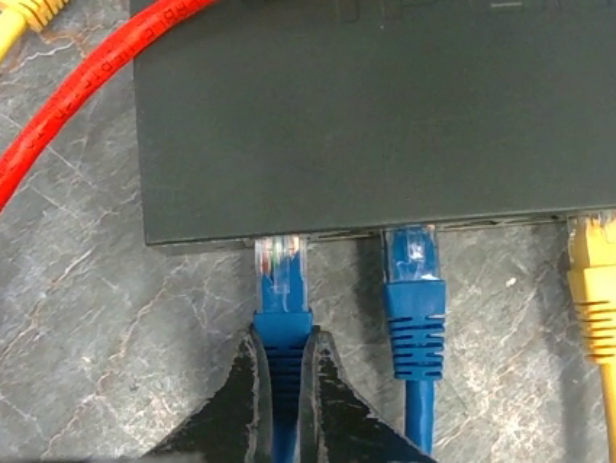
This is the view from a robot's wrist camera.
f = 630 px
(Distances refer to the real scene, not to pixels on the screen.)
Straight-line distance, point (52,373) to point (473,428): 103 mm.
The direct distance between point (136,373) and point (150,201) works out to 45 mm.
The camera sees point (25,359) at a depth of 149 mm.
